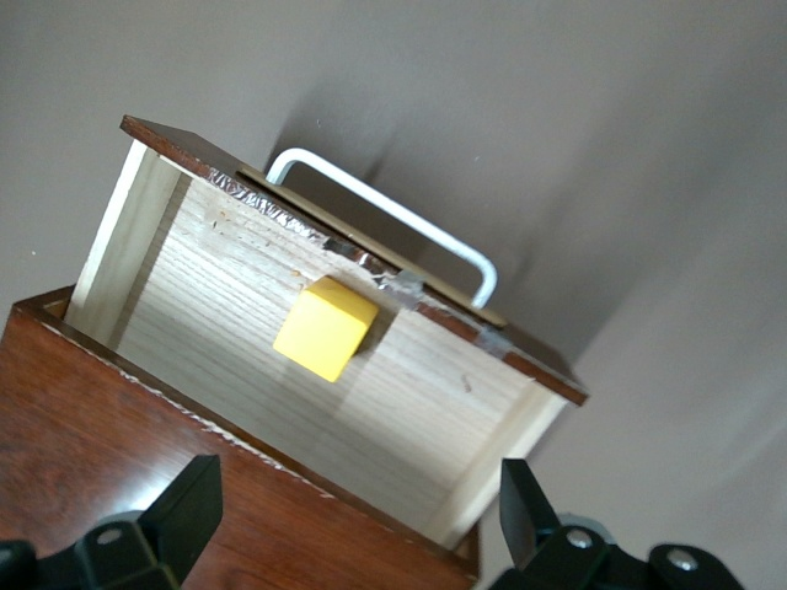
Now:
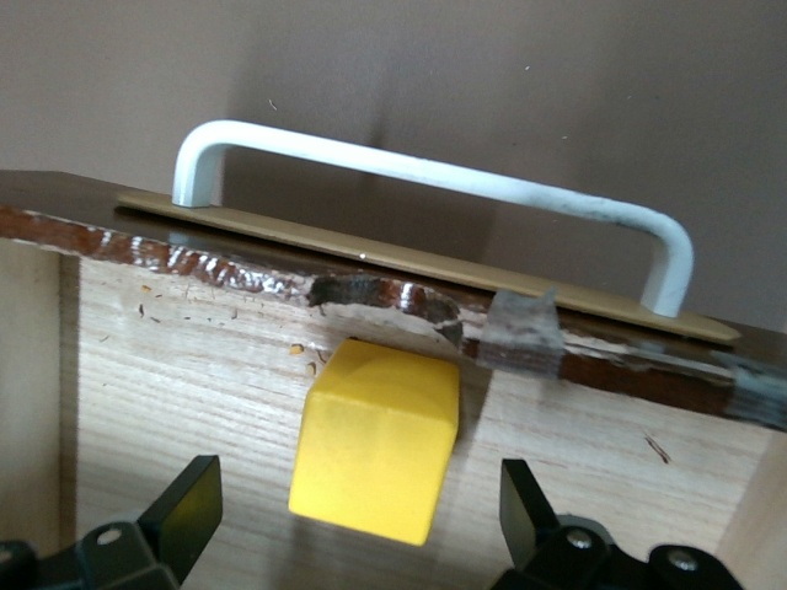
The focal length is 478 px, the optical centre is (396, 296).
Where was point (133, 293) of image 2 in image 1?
[213, 213]
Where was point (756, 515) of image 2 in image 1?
[502, 428]
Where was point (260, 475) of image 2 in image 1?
[248, 339]
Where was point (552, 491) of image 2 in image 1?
[407, 392]
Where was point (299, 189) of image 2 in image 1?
[317, 180]
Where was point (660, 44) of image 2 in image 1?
[552, 172]
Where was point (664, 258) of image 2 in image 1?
[483, 282]
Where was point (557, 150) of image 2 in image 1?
[480, 211]
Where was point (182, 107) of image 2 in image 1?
[259, 103]
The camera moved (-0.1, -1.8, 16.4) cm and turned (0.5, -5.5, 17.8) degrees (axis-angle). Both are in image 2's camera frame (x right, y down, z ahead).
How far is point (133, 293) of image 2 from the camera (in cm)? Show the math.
In image 1: (213, 213)
Lens distortion: small
Without the rotation = (213, 213) rotated by (-0.5, 5.5, -17.8) degrees = (248, 271)
Parallax in x = 248 - 133 = 115 px
Pixels from centre = 248 - 396 = -148 px
Depth = (focal length * move right - pixels from centre * move ahead) / parallax = (478 * (-0.1) - (-148) * 16.4) / 115 = (-47.8 - (-2427.2)) / 115 = 2379.4 / 115 = 20.7 cm
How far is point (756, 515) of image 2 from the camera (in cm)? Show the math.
In image 1: (502, 428)
Lens distortion: small
Without the rotation = (502, 428) rotated by (-0.5, 5.5, -17.8) degrees = (588, 389)
Parallax in x = 588 - 756 = -168 px
Pixels from centre = 588 - 396 = 192 px
Depth = (focal length * move right - pixels from centre * move ahead) / parallax = (478 * (-0.1) - 192 * 16.4) / (-168) = (-47.8 - 3148.8) / (-168) = -3196.6 / (-168) = 19.0 cm
